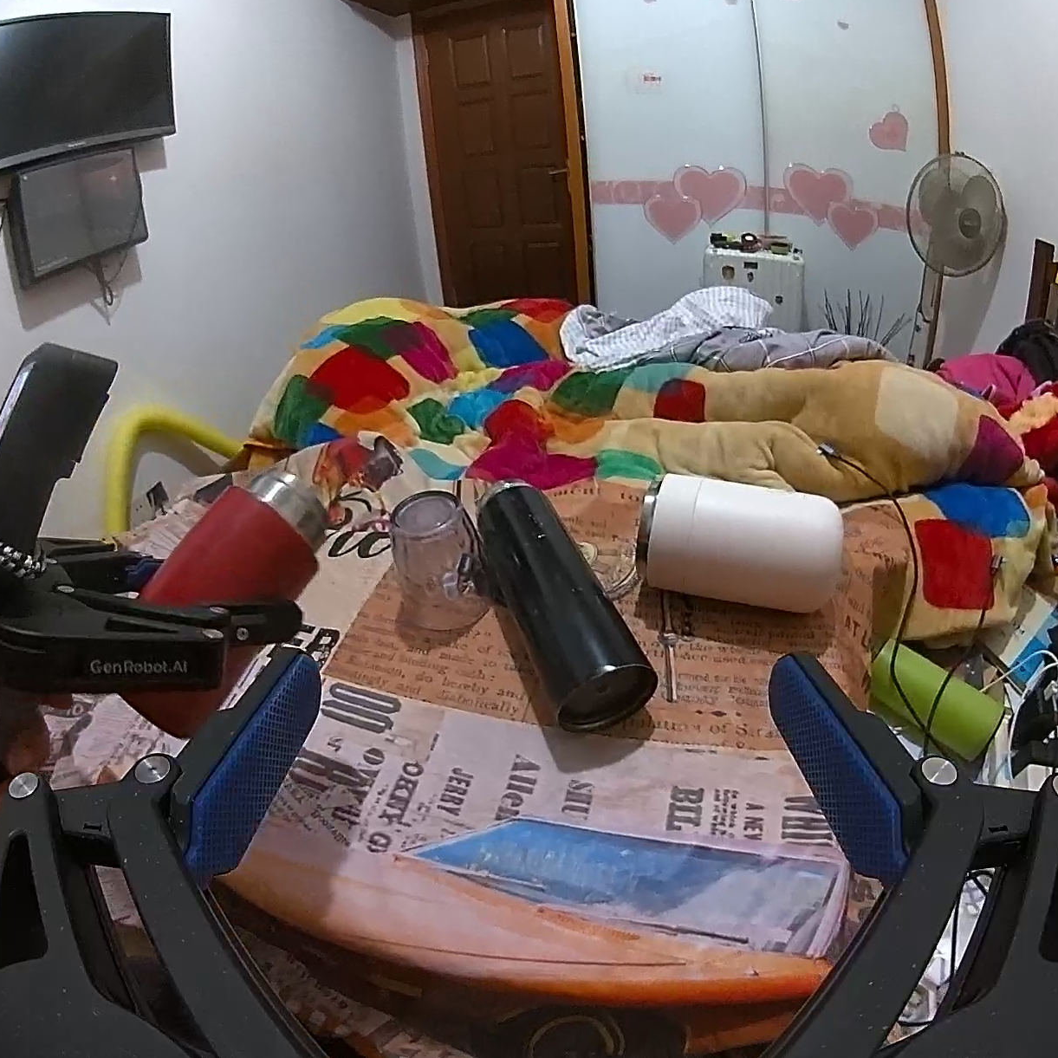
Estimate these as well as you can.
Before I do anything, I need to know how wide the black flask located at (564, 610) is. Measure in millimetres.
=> 58 millimetres.
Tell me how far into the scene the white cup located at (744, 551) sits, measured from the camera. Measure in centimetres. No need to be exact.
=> 33 centimetres.
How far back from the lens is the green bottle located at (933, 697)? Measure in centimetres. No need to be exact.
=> 39 centimetres.
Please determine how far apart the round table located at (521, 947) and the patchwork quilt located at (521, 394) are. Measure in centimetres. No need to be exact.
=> 79 centimetres.
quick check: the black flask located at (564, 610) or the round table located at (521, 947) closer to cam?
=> The round table.
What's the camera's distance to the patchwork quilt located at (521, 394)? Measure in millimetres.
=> 878 millimetres.
